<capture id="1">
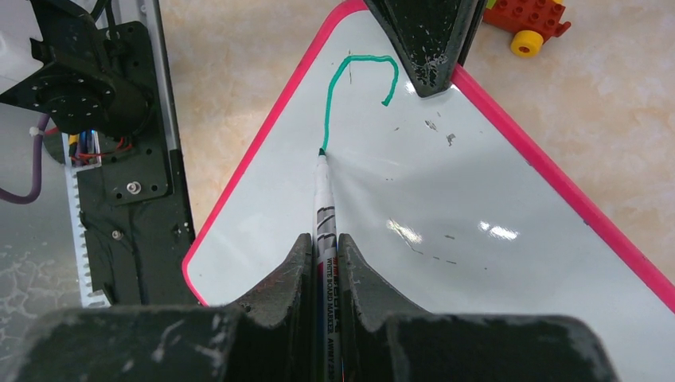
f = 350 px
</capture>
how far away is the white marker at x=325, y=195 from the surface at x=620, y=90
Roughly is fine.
0.36 meters.
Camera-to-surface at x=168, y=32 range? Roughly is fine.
0.38 meters.
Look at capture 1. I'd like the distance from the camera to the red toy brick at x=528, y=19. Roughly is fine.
0.33 meters.
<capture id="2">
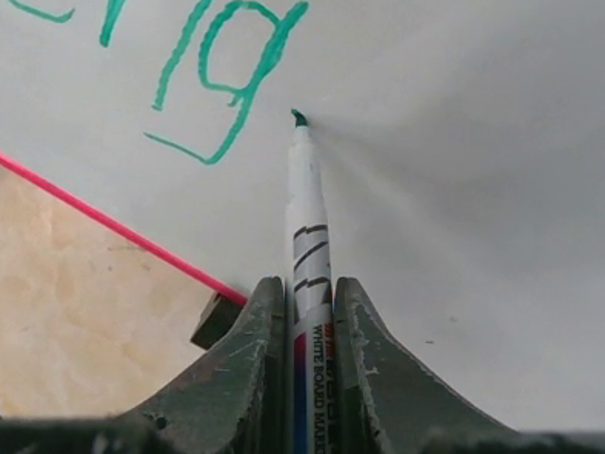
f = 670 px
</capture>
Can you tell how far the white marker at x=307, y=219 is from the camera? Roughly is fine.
0.15 meters.
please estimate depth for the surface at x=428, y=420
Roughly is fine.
0.07 meters.
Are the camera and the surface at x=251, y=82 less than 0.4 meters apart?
Yes.
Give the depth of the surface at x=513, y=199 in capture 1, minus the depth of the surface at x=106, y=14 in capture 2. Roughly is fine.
-0.04 meters.
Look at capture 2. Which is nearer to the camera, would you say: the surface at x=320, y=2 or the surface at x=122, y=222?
The surface at x=320, y=2.
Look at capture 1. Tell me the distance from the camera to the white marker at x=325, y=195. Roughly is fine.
0.15 meters.
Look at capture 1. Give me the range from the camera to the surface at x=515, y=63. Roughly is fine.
0.35 meters.
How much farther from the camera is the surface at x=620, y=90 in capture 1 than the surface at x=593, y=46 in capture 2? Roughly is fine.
0.21 meters.
